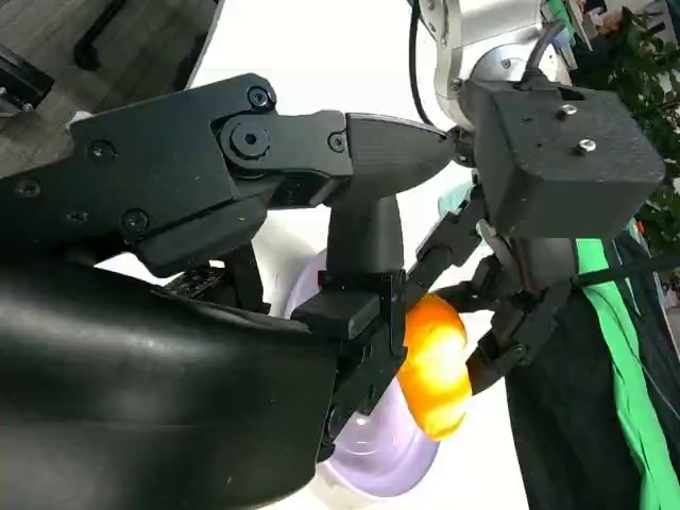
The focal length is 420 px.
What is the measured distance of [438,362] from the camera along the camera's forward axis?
22.7 cm

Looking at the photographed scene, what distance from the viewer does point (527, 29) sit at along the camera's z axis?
0.189 metres

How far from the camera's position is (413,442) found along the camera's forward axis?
33.9 centimetres

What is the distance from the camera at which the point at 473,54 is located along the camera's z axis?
19.4 cm

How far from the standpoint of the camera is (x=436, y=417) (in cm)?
23.1

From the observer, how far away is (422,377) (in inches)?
8.93

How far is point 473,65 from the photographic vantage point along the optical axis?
196mm
